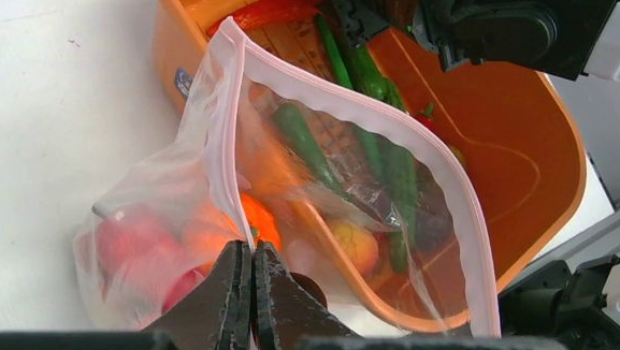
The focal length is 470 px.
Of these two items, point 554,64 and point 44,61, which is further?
point 44,61

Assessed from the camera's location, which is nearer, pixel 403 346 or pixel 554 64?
pixel 403 346

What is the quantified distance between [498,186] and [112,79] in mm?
402

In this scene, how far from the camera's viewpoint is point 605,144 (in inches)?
28.90

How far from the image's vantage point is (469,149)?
524mm

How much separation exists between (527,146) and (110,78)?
0.412 metres

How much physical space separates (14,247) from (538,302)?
54.6 cm

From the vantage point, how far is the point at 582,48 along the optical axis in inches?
11.01

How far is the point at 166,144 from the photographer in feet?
1.484

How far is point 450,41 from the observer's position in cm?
33.0

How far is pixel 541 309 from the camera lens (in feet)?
1.769

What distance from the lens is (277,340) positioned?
0.071 meters

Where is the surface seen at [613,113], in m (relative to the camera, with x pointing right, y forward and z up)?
(0.427, 0.711, 0.087)

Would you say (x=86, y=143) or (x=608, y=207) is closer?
(x=86, y=143)

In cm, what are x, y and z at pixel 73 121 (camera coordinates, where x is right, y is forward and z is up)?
(-22.5, 42.3, 5.1)

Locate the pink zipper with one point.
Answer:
(358, 110)

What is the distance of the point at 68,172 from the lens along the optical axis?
0.409 m
